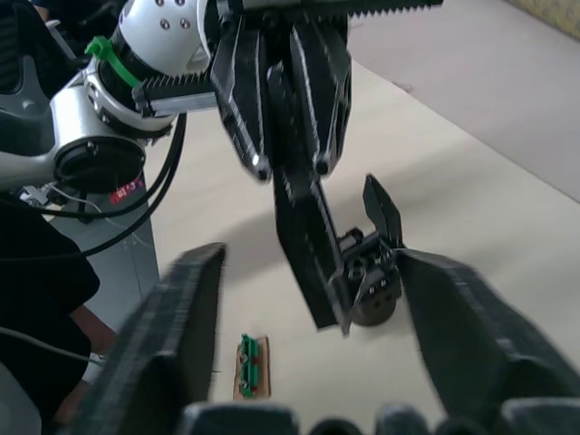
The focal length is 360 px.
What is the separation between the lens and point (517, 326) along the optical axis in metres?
0.063

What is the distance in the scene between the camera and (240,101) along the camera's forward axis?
0.089 metres

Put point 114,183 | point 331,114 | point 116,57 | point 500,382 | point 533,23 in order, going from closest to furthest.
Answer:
point 500,382 → point 331,114 → point 116,57 → point 114,183 → point 533,23

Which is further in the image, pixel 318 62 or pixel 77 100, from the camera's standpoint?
pixel 77 100

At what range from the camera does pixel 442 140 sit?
39.9 centimetres

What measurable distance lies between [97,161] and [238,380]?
201mm

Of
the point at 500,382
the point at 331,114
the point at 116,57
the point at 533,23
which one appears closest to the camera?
the point at 500,382

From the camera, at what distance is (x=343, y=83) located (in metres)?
0.094

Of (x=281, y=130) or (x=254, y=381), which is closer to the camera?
(x=281, y=130)

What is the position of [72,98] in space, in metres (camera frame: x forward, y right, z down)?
(0.248, -0.159, -0.084)

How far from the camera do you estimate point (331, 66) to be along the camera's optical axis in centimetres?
9.5

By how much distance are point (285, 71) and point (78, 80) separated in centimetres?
22.0

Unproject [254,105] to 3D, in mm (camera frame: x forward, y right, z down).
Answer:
(88, -10, -28)

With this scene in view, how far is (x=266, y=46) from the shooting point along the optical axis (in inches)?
4.14

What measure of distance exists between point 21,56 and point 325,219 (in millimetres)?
1431

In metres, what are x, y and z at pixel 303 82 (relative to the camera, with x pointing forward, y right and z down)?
(0.091, 0.002, -0.035)

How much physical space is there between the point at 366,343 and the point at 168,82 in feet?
0.789

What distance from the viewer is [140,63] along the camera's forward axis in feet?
0.692

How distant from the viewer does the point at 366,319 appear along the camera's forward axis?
27.8 centimetres

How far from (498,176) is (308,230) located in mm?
320

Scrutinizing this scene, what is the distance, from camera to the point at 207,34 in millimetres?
125

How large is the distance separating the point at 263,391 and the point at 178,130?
0.216 meters

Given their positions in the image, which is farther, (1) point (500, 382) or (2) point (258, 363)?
(2) point (258, 363)
